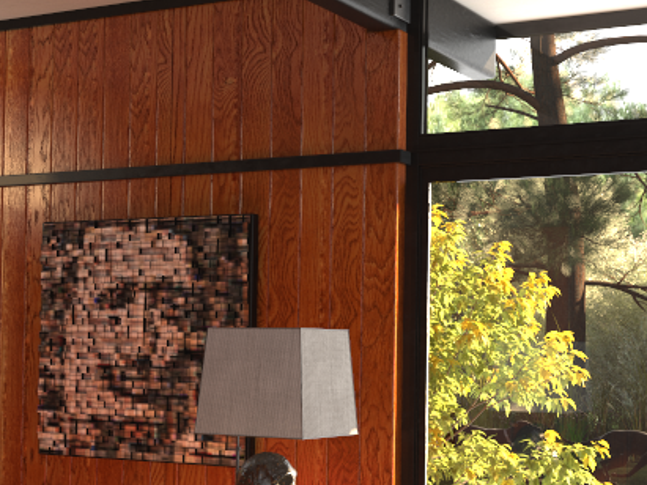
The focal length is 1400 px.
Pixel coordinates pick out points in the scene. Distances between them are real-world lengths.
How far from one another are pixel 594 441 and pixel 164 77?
1.99 metres

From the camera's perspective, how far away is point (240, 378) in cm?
351

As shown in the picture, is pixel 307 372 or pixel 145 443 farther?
pixel 145 443

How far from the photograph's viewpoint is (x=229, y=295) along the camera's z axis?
4.79 metres

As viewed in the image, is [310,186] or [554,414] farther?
[310,186]

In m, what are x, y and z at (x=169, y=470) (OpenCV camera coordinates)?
(-0.55, 0.81, 4.92)

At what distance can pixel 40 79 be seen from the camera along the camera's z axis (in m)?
5.32

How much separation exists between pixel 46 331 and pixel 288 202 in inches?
42.7

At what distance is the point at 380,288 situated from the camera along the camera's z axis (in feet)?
15.1

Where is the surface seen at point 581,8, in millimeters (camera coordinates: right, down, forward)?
(795, -720, 4463)

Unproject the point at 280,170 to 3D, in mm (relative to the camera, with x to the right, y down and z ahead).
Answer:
(-148, -244, 4808)

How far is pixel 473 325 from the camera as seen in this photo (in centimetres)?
454

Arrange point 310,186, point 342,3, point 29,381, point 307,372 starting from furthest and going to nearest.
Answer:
point 29,381, point 310,186, point 342,3, point 307,372

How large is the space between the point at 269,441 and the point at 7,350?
120 cm

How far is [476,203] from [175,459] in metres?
1.36

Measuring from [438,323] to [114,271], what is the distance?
4.00 ft

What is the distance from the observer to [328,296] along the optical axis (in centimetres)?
469

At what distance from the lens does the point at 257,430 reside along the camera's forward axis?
3468 mm

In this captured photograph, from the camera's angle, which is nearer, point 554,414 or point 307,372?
point 307,372

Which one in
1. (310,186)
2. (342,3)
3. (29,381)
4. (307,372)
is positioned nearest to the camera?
(307,372)

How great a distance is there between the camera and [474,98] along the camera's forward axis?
460 centimetres

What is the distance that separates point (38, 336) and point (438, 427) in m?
1.62

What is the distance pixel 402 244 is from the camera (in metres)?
4.63
